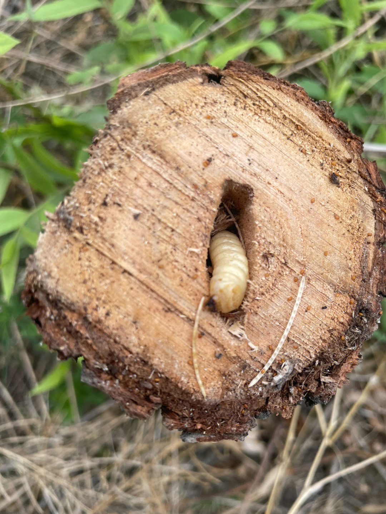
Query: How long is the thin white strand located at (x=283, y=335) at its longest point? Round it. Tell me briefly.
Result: Somewhere around 4 centimeters.
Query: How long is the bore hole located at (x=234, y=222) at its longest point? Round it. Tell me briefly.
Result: Somewhere around 5 centimeters.
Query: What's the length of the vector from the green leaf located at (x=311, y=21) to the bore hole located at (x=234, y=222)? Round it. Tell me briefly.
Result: Approximately 13 centimeters.
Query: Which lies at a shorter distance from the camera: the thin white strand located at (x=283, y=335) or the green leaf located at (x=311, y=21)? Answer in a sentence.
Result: It looks like the thin white strand is nearer.
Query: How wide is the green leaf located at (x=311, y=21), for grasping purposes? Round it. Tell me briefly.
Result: 1 centimeter
